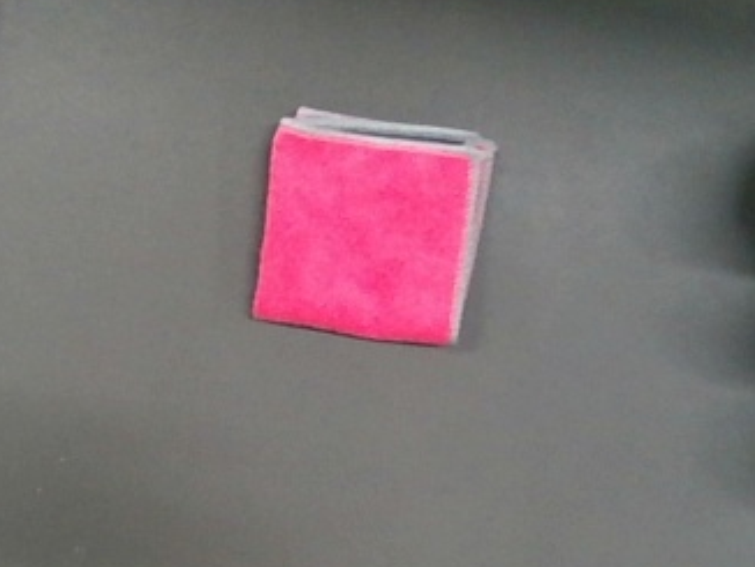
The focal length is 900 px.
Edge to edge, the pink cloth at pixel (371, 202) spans 12.1 cm.
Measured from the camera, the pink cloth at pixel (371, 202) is 51.3 cm away.
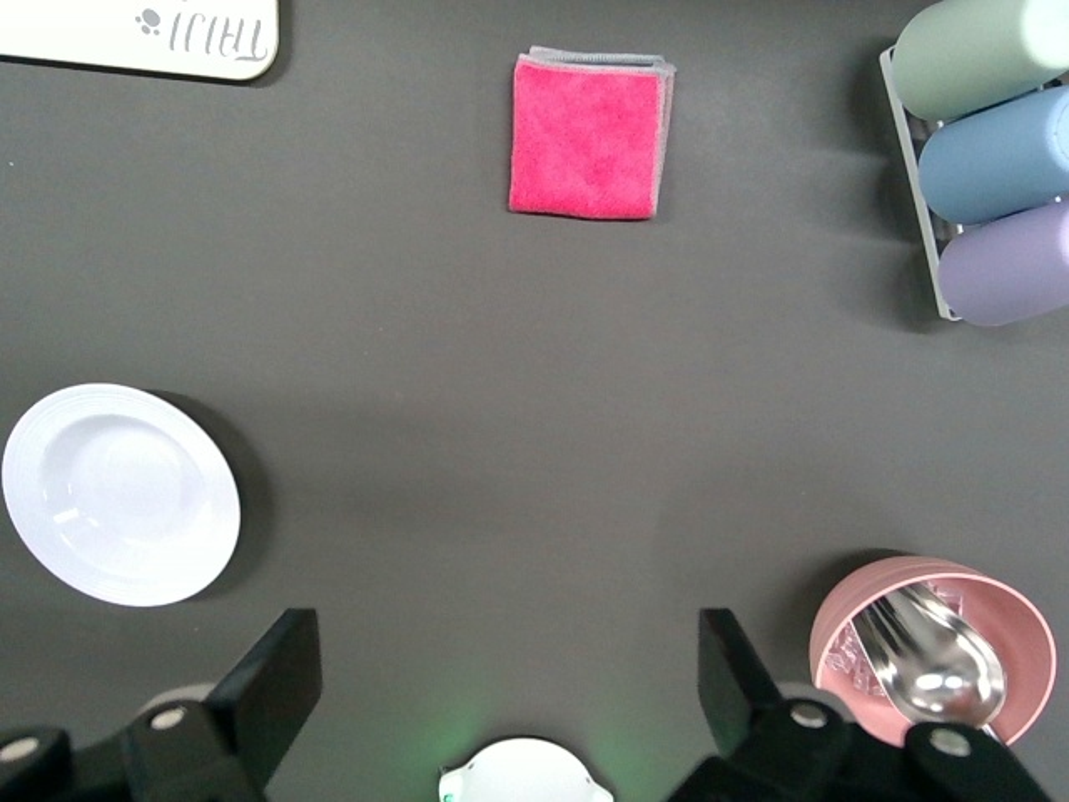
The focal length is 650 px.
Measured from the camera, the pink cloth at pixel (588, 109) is 50.5 cm away.
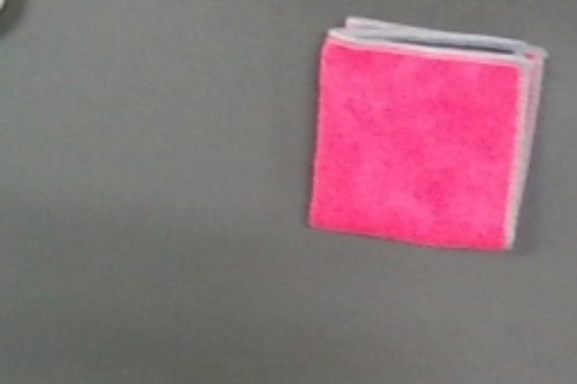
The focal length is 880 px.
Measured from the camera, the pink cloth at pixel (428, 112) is 50.4 cm away.
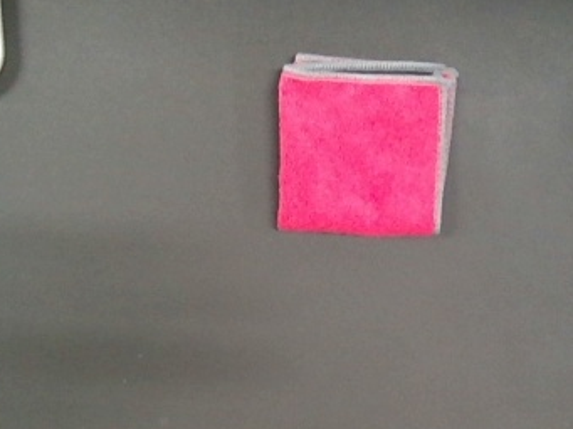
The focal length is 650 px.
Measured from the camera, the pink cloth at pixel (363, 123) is 45.9 cm away.
